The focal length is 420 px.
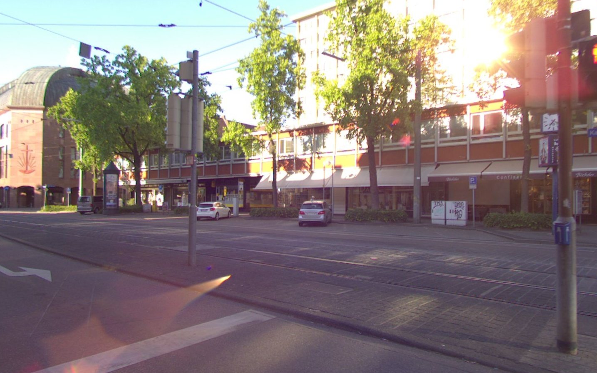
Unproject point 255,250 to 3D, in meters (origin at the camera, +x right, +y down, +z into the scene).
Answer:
(-1.28, 1.83, 12.22)

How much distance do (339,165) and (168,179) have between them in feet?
82.6

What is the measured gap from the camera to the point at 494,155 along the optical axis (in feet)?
88.5

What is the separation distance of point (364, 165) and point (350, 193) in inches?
167

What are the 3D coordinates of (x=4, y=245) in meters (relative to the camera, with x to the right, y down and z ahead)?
(-10.07, 1.97, 14.16)

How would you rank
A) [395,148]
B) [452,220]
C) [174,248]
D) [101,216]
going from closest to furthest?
[174,248], [452,220], [395,148], [101,216]

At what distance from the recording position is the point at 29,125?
6810 cm

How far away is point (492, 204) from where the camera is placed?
94.4 ft

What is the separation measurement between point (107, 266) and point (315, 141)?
2919 cm

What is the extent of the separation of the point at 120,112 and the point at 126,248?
44.3m

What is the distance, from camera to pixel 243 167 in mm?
42954

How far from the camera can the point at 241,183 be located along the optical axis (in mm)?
45247

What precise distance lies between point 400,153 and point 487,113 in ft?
21.6

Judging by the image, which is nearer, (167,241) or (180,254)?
(180,254)

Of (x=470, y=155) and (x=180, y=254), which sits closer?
(x=180, y=254)

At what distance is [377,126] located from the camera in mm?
24917

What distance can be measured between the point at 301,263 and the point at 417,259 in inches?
122

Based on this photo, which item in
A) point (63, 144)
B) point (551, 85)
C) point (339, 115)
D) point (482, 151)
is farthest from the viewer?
point (63, 144)

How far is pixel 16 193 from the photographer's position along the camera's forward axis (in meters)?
67.4

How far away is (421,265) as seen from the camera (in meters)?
9.61

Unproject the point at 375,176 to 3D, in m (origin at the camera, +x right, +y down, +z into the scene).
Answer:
(5.21, -0.67, 28.10)

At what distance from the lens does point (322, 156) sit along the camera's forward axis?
37.1 metres
